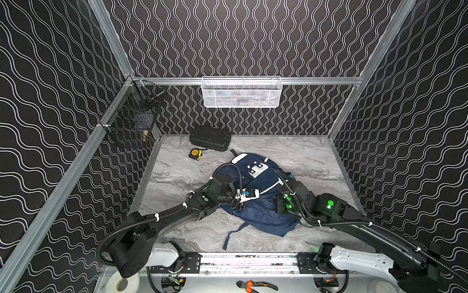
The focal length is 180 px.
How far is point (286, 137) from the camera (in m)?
1.223
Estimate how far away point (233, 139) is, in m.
1.205
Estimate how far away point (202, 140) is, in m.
1.121
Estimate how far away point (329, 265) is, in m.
0.649
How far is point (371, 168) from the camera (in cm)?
88.2
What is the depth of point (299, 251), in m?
0.794
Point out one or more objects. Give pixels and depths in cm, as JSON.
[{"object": "yellow black tape measure", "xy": [196, 154], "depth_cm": 108.9}, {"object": "aluminium base rail", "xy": [309, 263], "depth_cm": 75.3}, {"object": "black zippered case", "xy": [219, 139], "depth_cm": 112.6}]
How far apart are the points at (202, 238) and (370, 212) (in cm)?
83.4
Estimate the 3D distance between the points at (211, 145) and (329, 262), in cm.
79.6
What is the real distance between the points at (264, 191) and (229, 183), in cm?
21.9
